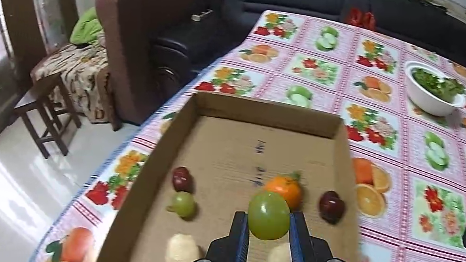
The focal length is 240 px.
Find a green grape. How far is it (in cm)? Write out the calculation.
Pixel: (268, 211)
Edges: (268, 191), (268, 240)
Size in the image = 240 - 191 = 49 px
True size ≈ 2.4 cm
Depth = focal length · true size / size in the image = 240 · 2.4 / 49 = 11.8 cm
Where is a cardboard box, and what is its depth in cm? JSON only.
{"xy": [232, 144], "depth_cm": 30.2}
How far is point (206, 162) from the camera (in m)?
0.28
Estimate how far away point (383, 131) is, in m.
0.35
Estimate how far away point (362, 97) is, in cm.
40.7
